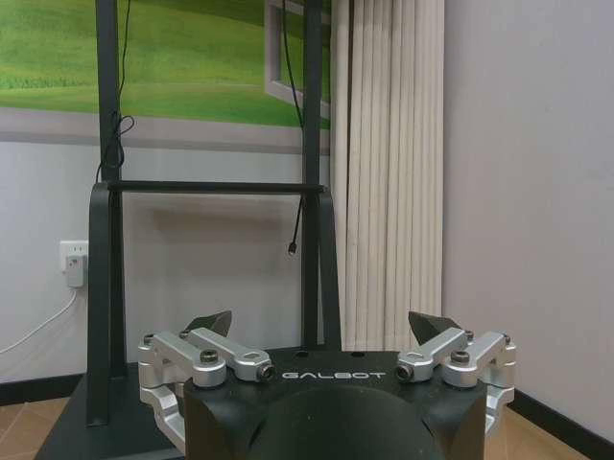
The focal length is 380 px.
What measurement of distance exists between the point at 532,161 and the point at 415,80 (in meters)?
0.410

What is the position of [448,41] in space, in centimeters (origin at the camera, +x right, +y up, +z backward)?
(45.3, 59.4, -115.1)

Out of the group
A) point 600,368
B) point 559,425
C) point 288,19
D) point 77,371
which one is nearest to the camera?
point 600,368

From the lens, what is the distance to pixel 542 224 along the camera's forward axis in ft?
2.902

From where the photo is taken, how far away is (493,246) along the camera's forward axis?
1023mm

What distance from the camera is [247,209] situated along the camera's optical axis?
3.679 feet

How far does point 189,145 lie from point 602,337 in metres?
1.088

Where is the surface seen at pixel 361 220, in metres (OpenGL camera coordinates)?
(0.169, 0.033, -1.083)

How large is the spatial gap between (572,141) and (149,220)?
41.68 inches

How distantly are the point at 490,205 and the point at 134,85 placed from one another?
3.339 ft

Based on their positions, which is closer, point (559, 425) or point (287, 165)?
point (559, 425)

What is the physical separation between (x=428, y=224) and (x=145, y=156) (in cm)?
84.9

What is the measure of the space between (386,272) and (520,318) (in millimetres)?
368

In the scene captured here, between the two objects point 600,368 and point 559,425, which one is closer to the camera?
point 600,368

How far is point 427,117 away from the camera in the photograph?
3.680ft

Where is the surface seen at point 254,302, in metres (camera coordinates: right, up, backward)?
(-0.148, -0.217, -1.156)

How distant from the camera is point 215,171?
3.546ft

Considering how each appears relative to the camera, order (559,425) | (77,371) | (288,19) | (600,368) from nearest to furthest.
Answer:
(600,368), (559,425), (77,371), (288,19)

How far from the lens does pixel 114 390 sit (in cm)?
87.9

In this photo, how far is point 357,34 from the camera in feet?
3.430

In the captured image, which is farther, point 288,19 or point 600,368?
point 288,19

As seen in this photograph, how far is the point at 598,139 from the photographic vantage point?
76.3 cm

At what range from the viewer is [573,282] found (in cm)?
82.1
